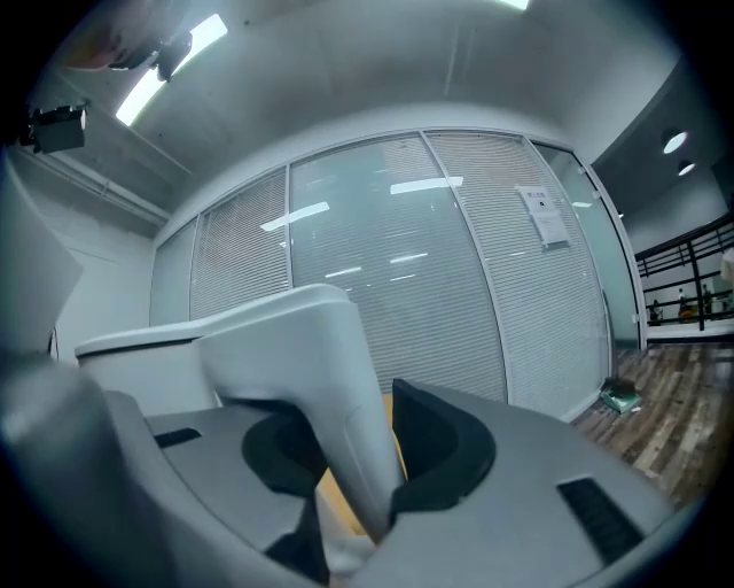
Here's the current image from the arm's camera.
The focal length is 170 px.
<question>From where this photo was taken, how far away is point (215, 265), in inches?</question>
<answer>Around 44.0 inches.</answer>
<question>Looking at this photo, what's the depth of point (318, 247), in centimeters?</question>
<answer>Around 100.4 centimeters.</answer>
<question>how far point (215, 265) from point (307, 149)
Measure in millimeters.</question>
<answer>Around 1222 millimeters.</answer>
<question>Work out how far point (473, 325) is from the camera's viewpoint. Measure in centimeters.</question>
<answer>Around 83.1 centimeters.</answer>
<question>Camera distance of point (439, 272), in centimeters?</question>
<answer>Around 89.3 centimeters.</answer>
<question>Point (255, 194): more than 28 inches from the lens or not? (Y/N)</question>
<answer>Y.</answer>
